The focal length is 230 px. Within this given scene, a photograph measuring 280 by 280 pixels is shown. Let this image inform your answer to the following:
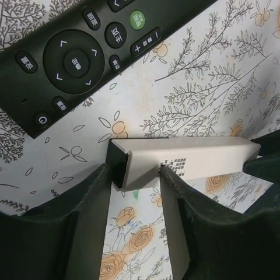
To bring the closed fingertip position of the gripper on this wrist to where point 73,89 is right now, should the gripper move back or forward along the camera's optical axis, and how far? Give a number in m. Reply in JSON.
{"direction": "back", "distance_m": 0.036}

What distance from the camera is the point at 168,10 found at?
0.126m

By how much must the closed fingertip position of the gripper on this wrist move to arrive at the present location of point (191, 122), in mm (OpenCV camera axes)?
(46, -34, 42)

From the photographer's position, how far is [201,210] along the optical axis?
0.075 metres

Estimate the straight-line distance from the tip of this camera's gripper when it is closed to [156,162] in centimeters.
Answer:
1.4

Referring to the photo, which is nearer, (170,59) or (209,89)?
(170,59)

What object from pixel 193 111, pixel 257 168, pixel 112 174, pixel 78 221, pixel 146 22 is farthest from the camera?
pixel 257 168

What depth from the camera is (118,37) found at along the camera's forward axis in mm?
116

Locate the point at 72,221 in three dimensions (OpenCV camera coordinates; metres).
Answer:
(-0.019, 0.023, 0.064)

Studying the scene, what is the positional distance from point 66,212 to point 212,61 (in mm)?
157

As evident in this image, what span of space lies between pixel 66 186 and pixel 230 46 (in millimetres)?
164

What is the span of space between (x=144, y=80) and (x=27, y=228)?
0.124m

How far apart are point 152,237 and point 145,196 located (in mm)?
57

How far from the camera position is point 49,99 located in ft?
0.359

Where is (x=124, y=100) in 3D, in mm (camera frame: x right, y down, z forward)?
(-10, -25, 148)

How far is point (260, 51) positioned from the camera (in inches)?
8.14

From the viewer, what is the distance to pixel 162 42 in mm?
148

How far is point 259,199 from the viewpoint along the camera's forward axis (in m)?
0.337

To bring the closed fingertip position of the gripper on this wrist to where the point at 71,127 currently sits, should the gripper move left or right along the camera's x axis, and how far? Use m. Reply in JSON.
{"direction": "left", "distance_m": 0.038}

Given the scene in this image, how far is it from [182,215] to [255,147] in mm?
169

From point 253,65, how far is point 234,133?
6.6cm

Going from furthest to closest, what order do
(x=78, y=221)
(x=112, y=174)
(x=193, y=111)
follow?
(x=193, y=111) → (x=112, y=174) → (x=78, y=221)

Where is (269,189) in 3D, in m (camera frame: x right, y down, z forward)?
(0.197, 0.076, 0.345)

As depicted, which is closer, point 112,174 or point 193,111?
point 112,174

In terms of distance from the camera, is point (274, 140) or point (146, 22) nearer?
point (146, 22)

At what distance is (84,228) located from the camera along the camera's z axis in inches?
2.96

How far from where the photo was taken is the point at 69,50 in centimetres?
10.5
